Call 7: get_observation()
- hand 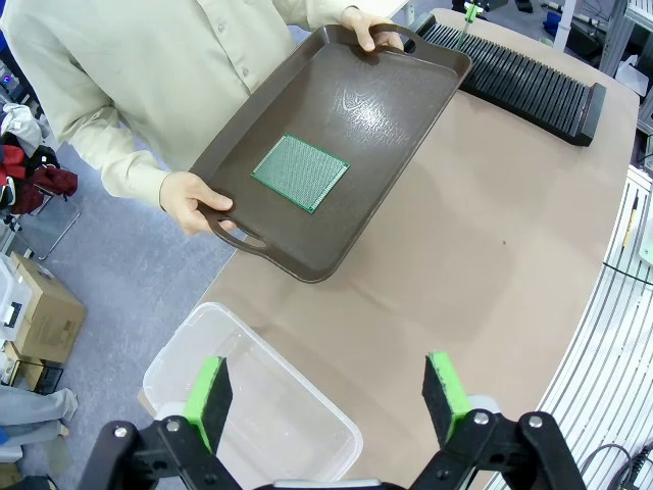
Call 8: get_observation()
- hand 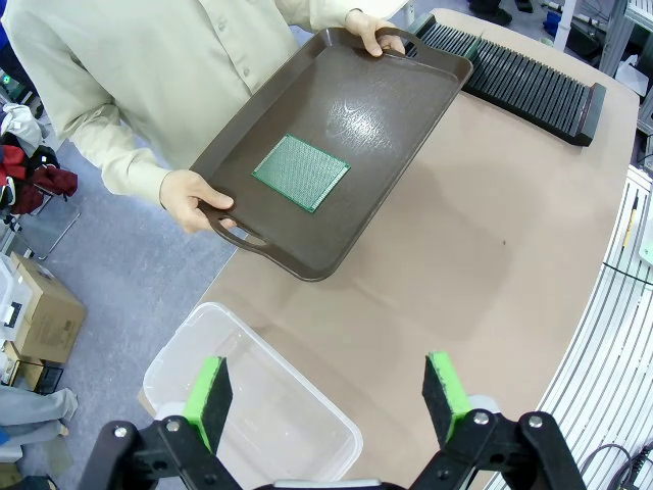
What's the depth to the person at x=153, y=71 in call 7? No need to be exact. 45cm.
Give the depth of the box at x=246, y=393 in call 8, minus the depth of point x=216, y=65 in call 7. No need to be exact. 8cm.
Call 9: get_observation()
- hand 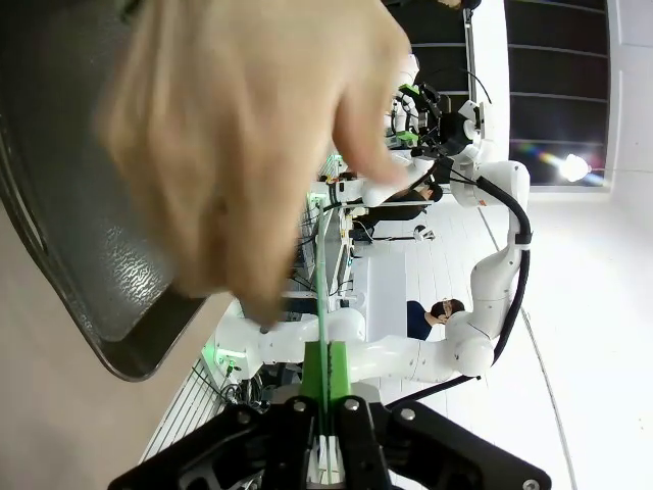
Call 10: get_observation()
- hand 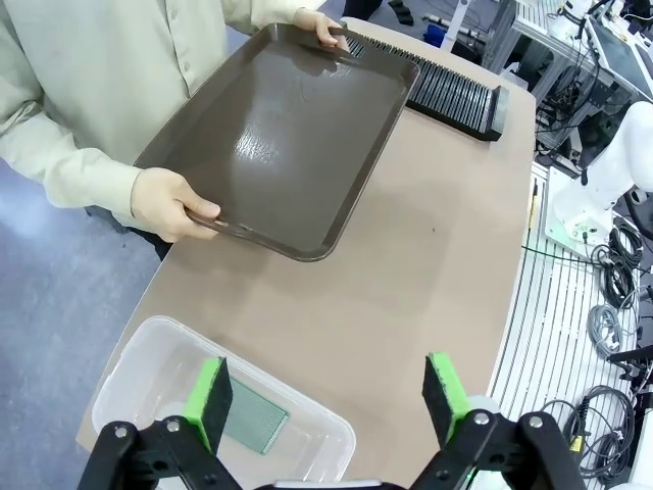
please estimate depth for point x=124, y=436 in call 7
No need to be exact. 9cm.
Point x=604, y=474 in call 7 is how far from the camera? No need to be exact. 49cm.
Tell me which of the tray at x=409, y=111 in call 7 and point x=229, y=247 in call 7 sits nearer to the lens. The tray at x=409, y=111 in call 7.
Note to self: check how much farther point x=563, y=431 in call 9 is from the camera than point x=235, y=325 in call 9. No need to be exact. 120cm.
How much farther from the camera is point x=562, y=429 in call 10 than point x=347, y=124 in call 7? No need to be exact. 16cm.
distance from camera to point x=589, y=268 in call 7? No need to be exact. 53cm.
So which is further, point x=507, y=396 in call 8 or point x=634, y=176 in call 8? Point x=634, y=176 in call 8.
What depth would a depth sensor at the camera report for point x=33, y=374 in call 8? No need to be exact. 146cm.
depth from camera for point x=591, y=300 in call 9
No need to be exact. 305cm.
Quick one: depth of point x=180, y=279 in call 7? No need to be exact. 166cm.
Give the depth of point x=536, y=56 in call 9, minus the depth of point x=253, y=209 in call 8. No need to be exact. 354cm.
